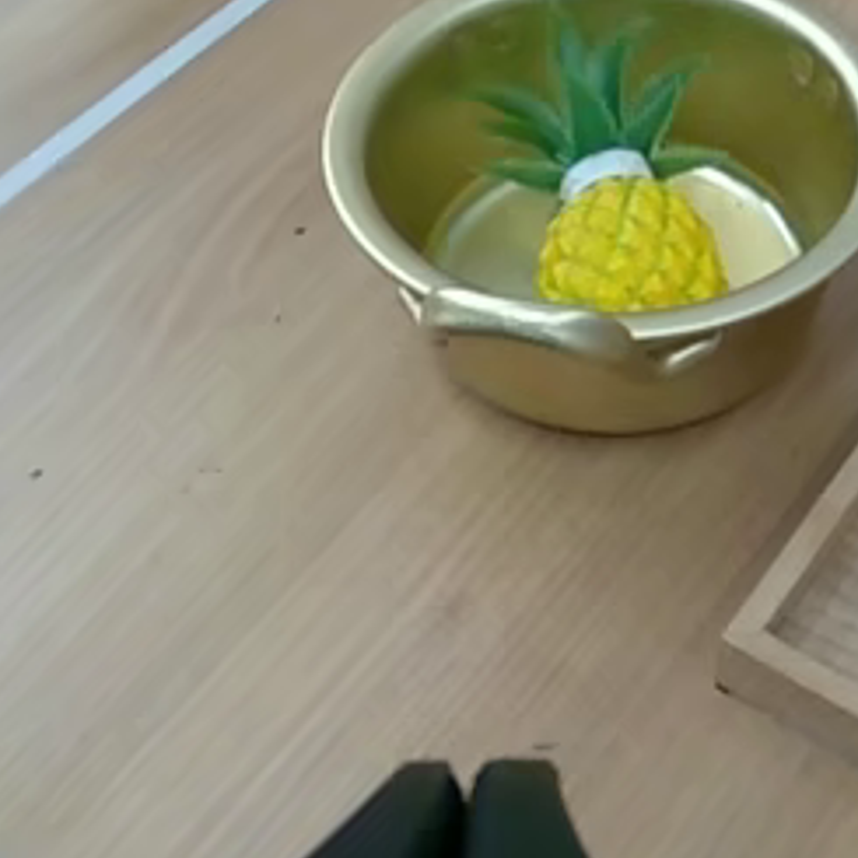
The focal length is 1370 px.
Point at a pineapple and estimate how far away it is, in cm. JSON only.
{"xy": [628, 243], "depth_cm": 38.0}
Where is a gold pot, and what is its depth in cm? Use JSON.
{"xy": [793, 96], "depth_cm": 43.2}
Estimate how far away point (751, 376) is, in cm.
40.0
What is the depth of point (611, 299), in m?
0.373
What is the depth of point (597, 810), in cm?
34.2
